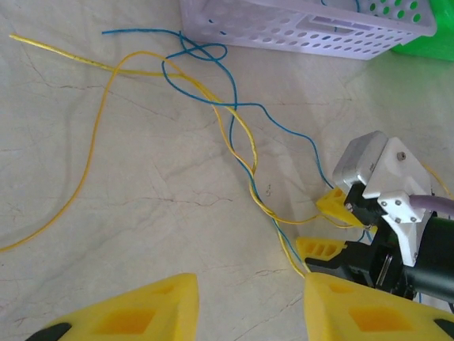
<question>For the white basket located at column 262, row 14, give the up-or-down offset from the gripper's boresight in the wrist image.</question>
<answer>up by 77 millimetres</answer>
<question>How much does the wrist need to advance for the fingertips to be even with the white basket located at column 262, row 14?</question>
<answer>about 203 millimetres</answer>
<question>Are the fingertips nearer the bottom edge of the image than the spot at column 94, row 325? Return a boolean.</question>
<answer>false</answer>
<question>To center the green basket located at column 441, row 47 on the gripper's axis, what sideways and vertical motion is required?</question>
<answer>right by 244 millimetres; up by 43 millimetres</answer>
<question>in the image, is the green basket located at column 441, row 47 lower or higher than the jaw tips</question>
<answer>higher</answer>
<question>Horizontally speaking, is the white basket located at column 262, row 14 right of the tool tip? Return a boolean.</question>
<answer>true</answer>
